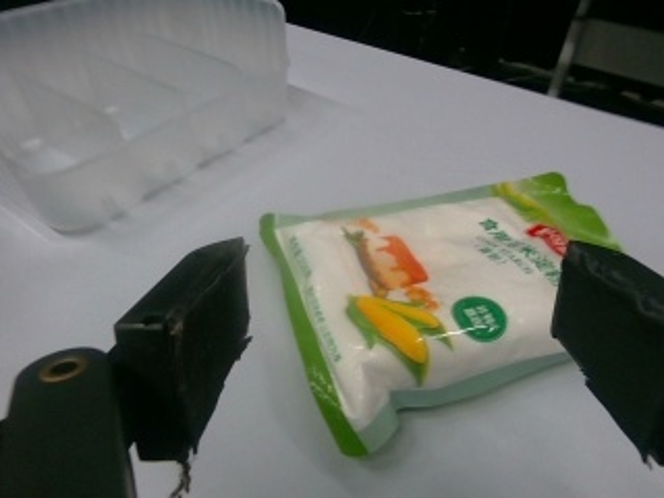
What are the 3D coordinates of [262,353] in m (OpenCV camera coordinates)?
(-0.036, 0.054, 0.236)

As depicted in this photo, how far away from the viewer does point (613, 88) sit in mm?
1851

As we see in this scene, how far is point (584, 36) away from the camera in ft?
4.80

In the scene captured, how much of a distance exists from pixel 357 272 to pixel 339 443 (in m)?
0.09

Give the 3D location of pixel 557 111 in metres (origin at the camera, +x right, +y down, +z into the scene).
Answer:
(0.224, -0.137, 0.435)

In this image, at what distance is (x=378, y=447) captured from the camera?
7.20 inches

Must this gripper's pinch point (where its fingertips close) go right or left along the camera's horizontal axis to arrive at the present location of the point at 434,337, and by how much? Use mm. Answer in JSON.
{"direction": "right", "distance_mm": 31}

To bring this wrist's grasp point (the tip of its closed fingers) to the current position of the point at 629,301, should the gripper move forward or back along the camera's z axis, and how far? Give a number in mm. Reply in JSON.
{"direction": "back", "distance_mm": 41}

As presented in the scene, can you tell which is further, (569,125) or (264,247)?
(569,125)

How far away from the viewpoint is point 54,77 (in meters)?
0.37

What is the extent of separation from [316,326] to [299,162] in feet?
0.61

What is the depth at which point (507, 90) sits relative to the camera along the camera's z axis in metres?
0.47

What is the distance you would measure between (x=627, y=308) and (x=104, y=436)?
7.8 cm

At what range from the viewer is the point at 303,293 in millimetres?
227

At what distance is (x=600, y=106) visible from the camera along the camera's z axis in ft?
5.78

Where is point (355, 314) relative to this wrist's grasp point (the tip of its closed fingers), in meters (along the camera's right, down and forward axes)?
(-0.003, 0.024, 0.100)

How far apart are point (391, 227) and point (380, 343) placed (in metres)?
0.09

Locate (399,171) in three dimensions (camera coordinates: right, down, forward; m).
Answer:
(0.054, -0.062, 0.356)

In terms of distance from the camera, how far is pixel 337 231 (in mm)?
259

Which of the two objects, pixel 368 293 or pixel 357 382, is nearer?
pixel 357 382

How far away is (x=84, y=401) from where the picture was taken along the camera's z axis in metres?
0.06

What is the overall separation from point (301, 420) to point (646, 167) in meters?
0.35

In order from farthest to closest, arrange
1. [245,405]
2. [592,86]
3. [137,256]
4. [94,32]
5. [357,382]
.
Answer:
[592,86] > [94,32] > [137,256] > [245,405] > [357,382]

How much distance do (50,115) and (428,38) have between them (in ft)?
6.07

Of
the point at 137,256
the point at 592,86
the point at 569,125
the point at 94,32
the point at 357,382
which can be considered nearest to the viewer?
the point at 357,382

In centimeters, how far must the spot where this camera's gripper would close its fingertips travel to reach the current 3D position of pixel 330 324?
10.2

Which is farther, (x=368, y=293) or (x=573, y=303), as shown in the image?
(x=368, y=293)
